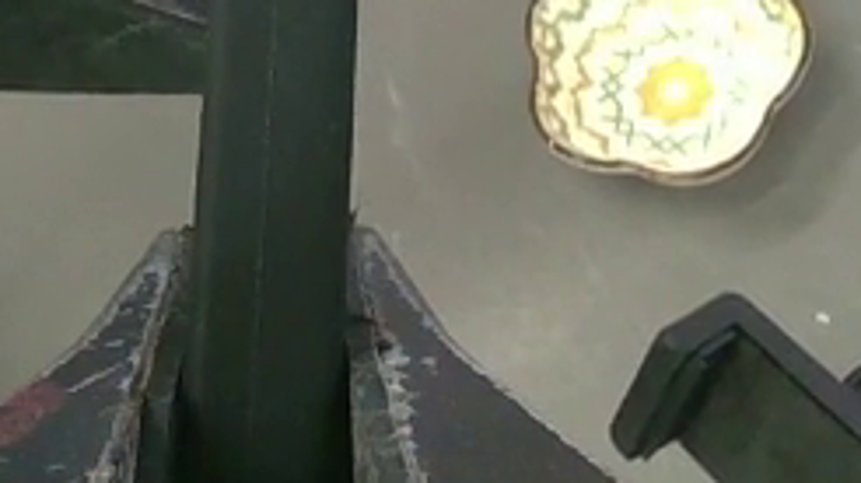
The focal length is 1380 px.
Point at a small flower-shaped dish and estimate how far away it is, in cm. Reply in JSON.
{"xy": [670, 54], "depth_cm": 51.1}
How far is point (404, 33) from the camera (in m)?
0.570
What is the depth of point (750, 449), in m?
0.264
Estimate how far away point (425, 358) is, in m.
0.105
